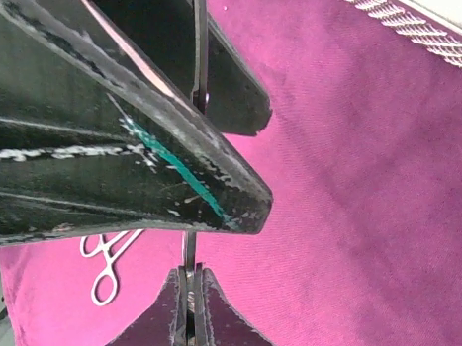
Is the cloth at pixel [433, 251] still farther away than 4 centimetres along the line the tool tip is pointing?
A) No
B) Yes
A
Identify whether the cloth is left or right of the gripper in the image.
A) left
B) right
B
